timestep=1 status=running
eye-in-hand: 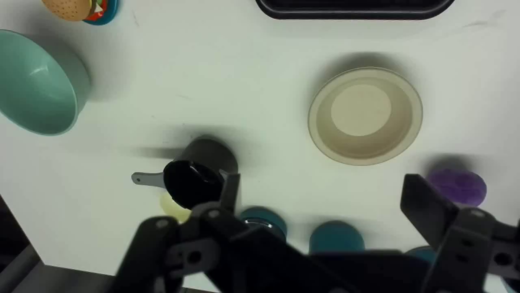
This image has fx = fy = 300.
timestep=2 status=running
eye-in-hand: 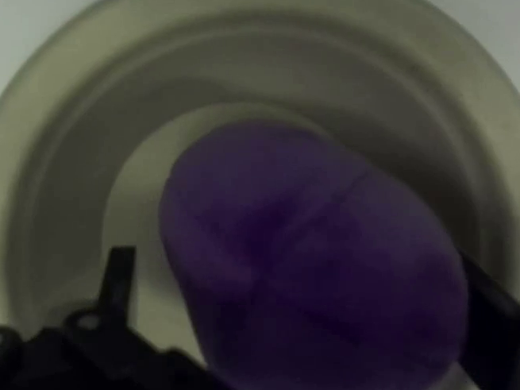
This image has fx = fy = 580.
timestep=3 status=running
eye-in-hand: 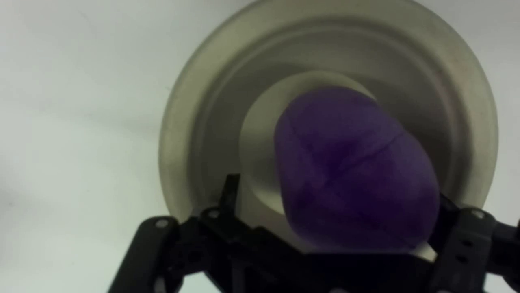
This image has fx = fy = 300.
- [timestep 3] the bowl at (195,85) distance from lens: 0.145 metres
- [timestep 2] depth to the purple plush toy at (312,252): 0.129 metres
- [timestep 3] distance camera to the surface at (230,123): 0.163 metres
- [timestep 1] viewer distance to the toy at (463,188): 0.432 metres
